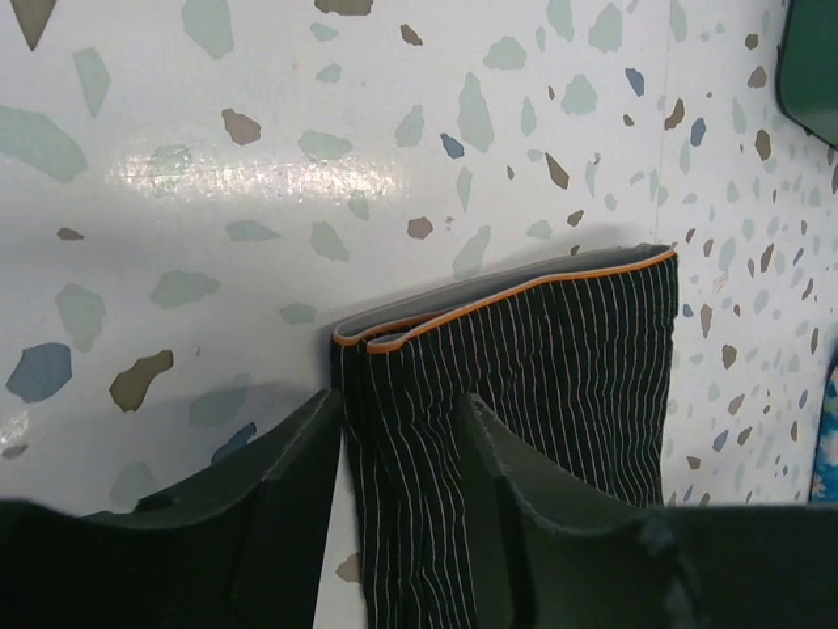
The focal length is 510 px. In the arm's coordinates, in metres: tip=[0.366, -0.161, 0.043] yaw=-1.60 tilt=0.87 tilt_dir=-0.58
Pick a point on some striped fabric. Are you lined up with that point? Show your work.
Striped fabric: pixel (559, 341)
Spot straight below the gripper: (378, 392)
Error right in the image ≈ 0.080 m
Error up in the image ≈ 0.009 m
Image right, in the arm's axes = (cos(yaw), sin(yaw)) = (cos(-1.60), sin(-1.60)) = (-0.029, -1.000)
Image up, in the arm's axes = (-sin(yaw), cos(yaw)) = (1.000, -0.029)
Move = error right · image right + error up · image up = 0.080 · (-0.029, -1.000) + 0.009 · (1.000, -0.029) = (0.007, -0.080) m
Goal = tip + move = (0.366, -0.161) + (0.007, -0.080) = (0.373, -0.241) m
Distance to move = √(0.007² + (-0.080)²) = 0.080 m
Lined up (within 0.02 m)? 0.080 ≥ 0.02, so no
